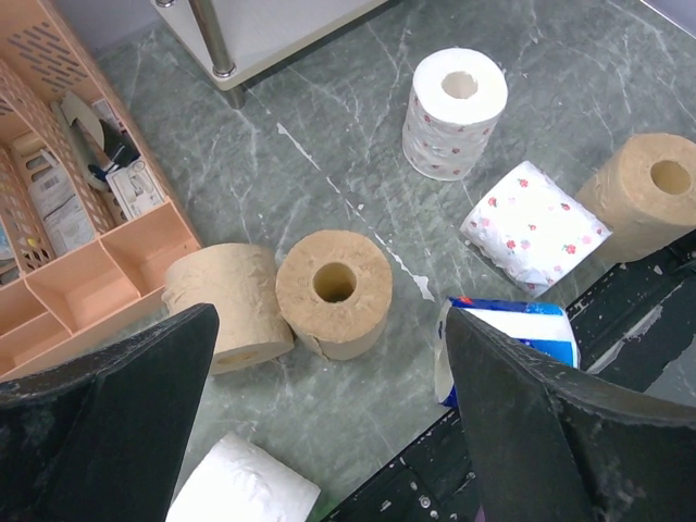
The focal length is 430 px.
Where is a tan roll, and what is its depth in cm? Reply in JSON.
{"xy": [334, 276], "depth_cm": 42.8}
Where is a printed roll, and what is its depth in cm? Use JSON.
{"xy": [458, 98], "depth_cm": 46.8}
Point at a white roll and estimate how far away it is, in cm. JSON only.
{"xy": [527, 225], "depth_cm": 43.3}
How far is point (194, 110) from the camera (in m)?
0.606
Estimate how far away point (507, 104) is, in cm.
60.6
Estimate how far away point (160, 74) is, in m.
0.629
